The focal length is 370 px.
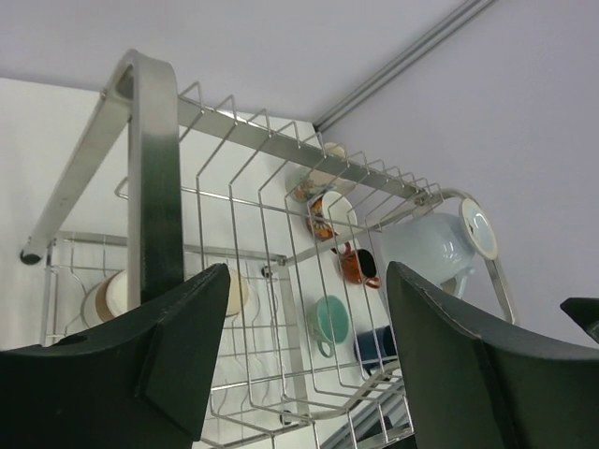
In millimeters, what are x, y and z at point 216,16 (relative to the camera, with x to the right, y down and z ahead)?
(-139, -330, 573)

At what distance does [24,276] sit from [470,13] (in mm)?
926

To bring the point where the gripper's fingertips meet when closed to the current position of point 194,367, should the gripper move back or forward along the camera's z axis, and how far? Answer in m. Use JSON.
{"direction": "back", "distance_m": 0.042}

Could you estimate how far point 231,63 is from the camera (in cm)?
69.1

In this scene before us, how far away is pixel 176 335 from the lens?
9.2 centimetres

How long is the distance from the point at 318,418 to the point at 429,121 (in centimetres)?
68.1

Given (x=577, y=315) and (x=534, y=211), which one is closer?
(x=577, y=315)

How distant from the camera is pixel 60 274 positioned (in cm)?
47.3

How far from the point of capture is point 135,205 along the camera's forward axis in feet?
0.512

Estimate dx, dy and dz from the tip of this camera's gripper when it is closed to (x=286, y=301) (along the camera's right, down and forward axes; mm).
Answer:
(-35, 128, 556)

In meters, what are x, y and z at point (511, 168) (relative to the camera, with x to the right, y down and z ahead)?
(0.430, -0.117, 0.754)

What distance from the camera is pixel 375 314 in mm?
896

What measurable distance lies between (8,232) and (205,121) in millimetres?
367

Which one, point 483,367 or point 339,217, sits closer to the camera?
point 483,367

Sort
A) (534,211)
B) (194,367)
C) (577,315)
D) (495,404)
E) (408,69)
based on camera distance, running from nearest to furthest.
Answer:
1. (495,404)
2. (194,367)
3. (577,315)
4. (534,211)
5. (408,69)

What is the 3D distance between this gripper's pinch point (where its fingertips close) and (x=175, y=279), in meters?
0.055

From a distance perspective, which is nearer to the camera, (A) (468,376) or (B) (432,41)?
(A) (468,376)

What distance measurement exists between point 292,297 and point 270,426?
0.716 feet

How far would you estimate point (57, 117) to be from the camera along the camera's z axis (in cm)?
55.9

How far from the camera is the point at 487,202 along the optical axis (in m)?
0.793

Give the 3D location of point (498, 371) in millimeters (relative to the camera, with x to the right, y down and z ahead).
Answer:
(33, 25, 62)

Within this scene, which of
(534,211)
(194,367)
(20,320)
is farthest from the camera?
(534,211)

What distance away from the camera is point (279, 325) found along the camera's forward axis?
0.675 m

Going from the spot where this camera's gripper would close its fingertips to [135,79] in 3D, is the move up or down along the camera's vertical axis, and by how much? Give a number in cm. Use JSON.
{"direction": "up", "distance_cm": 9.3}

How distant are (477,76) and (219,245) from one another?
64.9 centimetres

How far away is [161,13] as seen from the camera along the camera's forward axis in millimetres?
532

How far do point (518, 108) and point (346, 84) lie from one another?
0.397 metres
